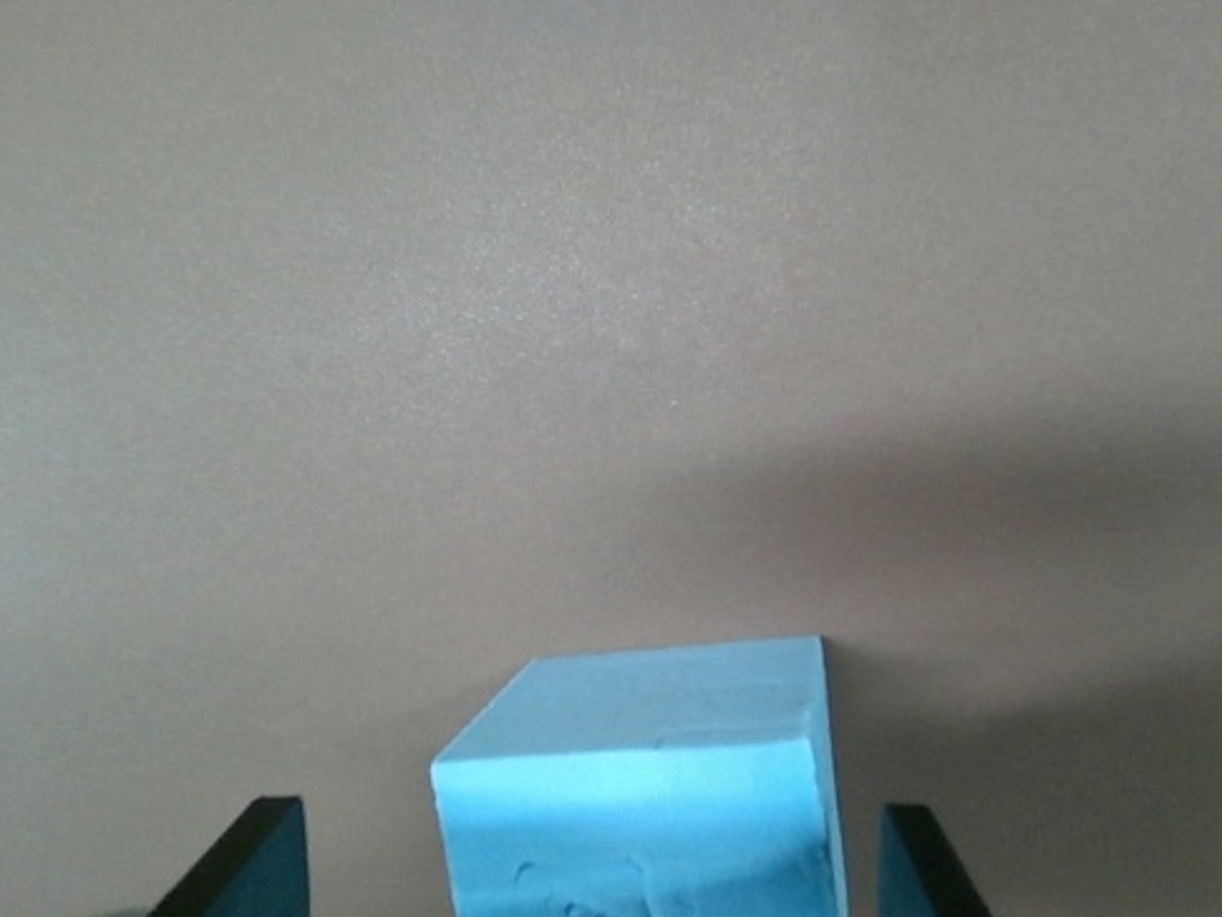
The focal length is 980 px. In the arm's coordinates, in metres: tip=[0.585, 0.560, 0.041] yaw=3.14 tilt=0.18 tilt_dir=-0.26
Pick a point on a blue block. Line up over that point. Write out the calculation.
Blue block: at (641, 809)
Spot straight below the gripper: (602, 827)
Offset right in the image: about 0.012 m
Offset up in the image: about 0.014 m
Image right, in the arm's axes = (cos(yaw), sin(yaw)) = (cos(3.14), sin(3.14)) = (-1.000, 0.002)
Image up, in the arm's axes = (-sin(yaw), cos(yaw)) = (-0.002, -1.000)
Move = offset right * image right + offset up * image up = 0.012 * (-1.000, 0.002) + 0.014 * (-0.002, -1.000) = (-0.012, -0.014) m
New position = tip + move = (0.585, 0.560) + (-0.012, -0.014) = (0.573, 0.546) m
Distance to move = sqrt((-0.012)^2 + (-0.014)^2) = 0.018 m
Lined up already (within 0.02 m)? 0.018 < 0.02, so yes
